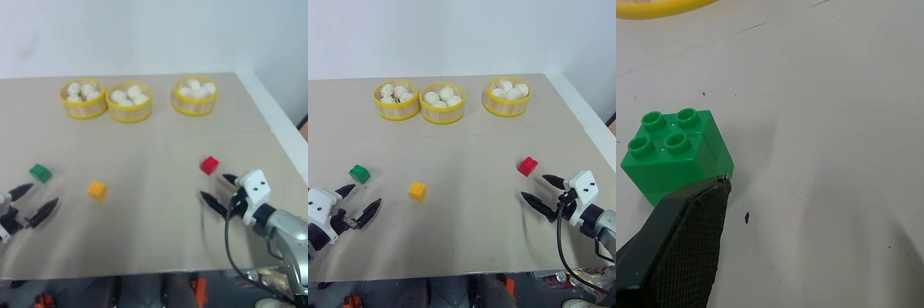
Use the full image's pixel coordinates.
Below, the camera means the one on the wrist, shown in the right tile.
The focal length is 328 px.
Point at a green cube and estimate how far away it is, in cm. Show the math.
Position in the image: (675, 153)
Edges: (624, 170), (719, 132)
Span in the image = sqrt((719 - 624)^2 + (170 - 132)^2) = 102 px
Physical span: about 4.2 cm
Depth = focal length * physical span / span in the image = 328 * 4.2 / 102 = 13.5 cm
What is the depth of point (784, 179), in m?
0.159
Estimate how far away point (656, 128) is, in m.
0.140
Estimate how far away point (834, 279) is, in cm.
12.1
